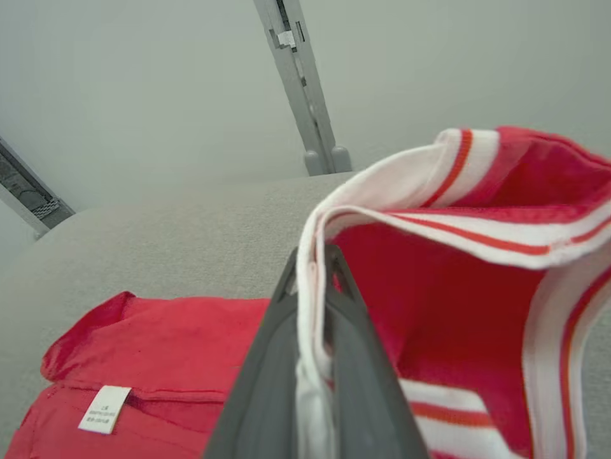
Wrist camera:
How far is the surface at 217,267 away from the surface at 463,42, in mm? Around 556 millimeters, point to point.
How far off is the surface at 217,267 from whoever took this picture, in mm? 325 millimeters.
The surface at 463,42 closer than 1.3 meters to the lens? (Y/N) Y
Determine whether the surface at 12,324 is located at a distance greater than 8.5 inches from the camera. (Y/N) Y
